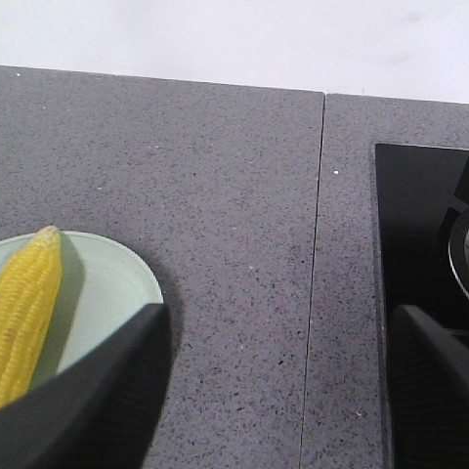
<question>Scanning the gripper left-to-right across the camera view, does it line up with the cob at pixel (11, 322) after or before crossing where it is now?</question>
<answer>before</answer>
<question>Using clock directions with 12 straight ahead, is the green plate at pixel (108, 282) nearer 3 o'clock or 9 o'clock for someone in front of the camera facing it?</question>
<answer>3 o'clock</answer>
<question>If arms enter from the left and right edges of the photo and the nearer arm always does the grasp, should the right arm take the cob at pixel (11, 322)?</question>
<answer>no</answer>
